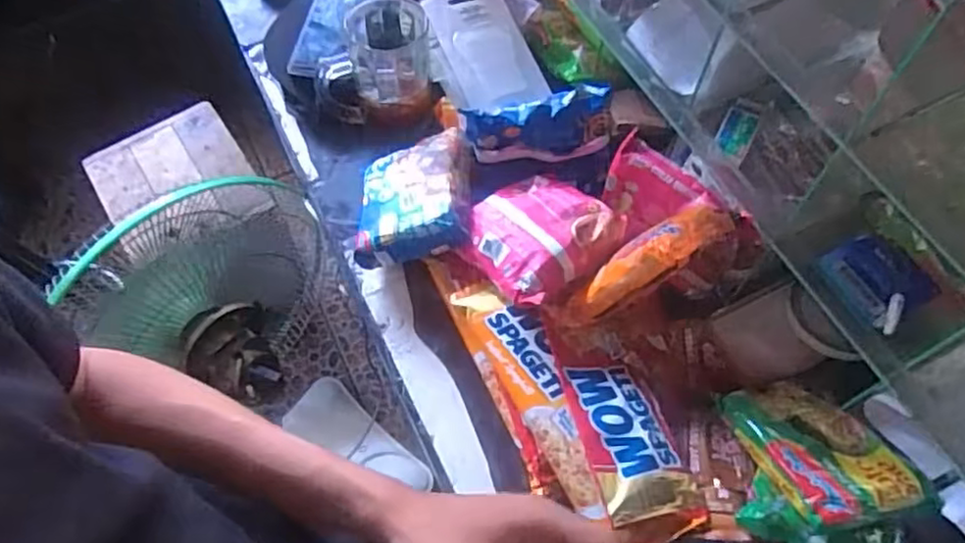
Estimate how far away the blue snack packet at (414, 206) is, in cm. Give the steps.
Edges: (455, 128), (359, 264)
Physical size: about 15.9 cm
Size in pixels = sqrt((455 - 359)^2 + (264 - 128)^2) = 166 px
Focal length: about 670 px
Depth = focal length * physical size / size in pixels = 670 * 15.9 / 166 = 64.2 cm
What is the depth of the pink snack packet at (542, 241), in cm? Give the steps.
Edges: (597, 198), (504, 296)
Physical size: about 11.8 cm
Size in pixels = sqrt((597 - 504)^2 + (296 - 198)^2) = 135 px
Depth = focal length * physical size / size in pixels = 670 * 11.8 / 135 = 58.6 cm
